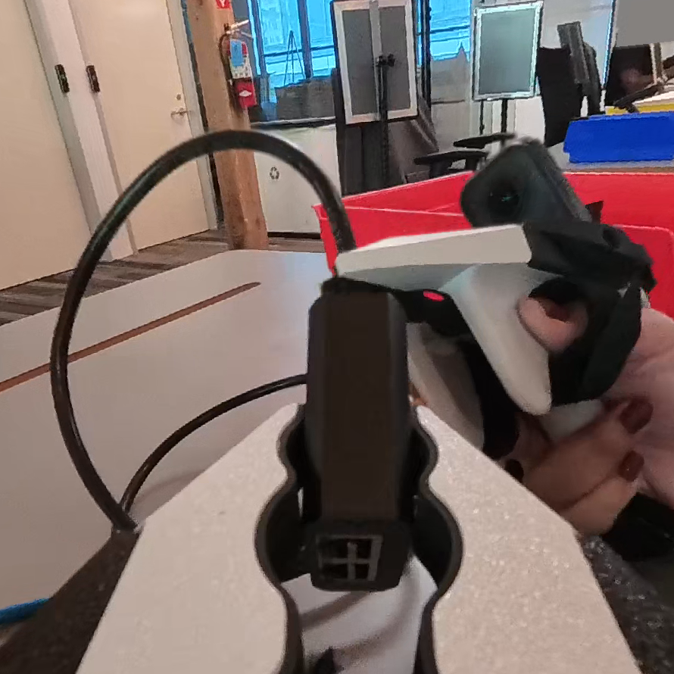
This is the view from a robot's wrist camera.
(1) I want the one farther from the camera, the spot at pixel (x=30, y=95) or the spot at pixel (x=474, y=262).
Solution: The spot at pixel (x=30, y=95).
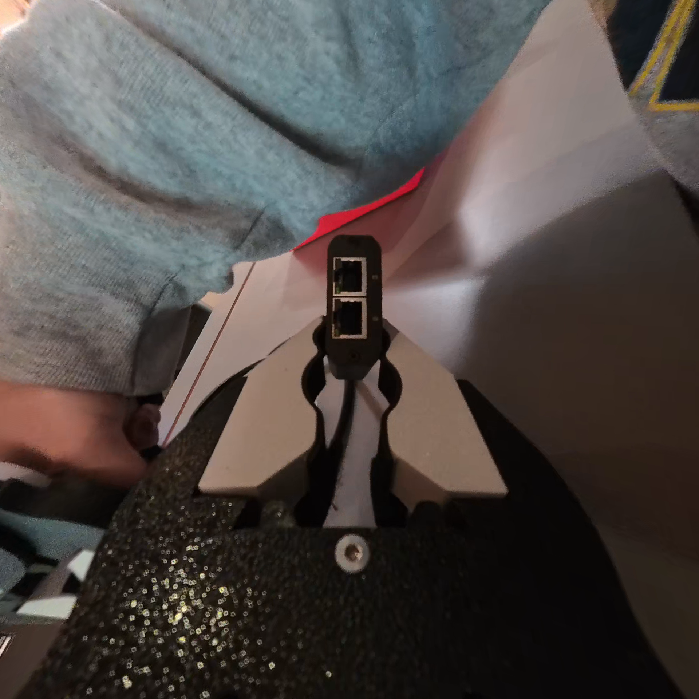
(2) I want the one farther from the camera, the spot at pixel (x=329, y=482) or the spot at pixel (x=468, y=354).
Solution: The spot at pixel (x=329, y=482).
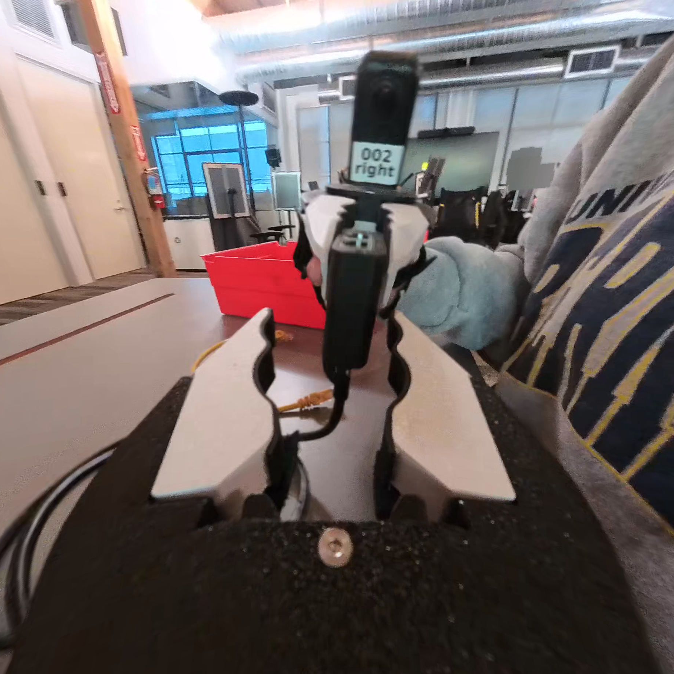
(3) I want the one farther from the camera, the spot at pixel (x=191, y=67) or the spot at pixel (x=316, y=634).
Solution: The spot at pixel (x=191, y=67).
